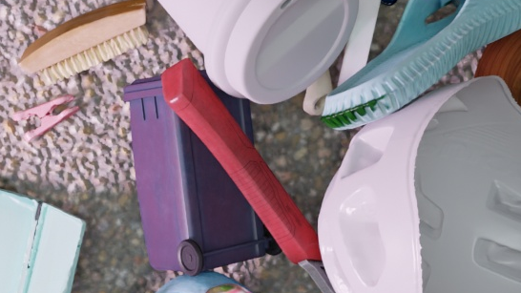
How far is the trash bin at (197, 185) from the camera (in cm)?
72.7
